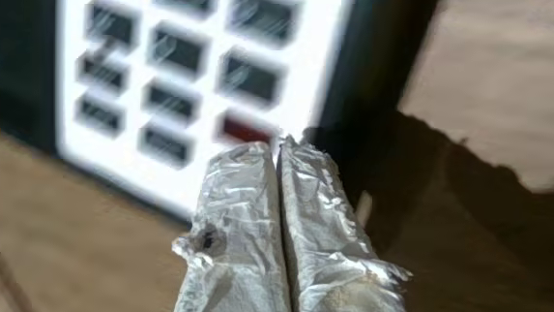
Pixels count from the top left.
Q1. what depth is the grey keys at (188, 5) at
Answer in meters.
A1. Roughly 0.142m.

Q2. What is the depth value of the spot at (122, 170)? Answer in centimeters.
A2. Roughly 17.0cm.

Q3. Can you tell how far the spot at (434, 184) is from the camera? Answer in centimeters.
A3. Roughly 17.0cm.

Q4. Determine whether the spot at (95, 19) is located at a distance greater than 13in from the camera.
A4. No.

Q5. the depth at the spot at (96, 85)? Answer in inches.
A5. Roughly 6.4in.

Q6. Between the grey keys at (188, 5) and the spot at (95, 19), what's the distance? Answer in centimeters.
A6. Roughly 2.8cm.

